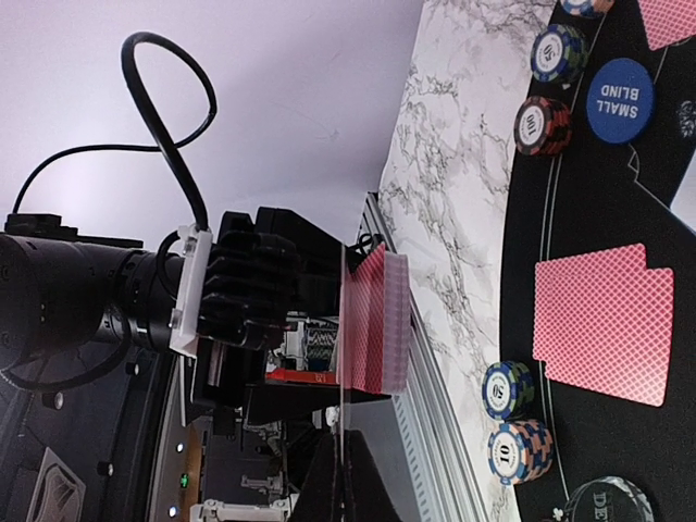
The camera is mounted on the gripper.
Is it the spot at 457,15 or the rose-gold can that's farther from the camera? I don't see a rose-gold can.
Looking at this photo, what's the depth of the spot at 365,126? 616 mm.
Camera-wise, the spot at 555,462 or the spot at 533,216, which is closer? The spot at 555,462.
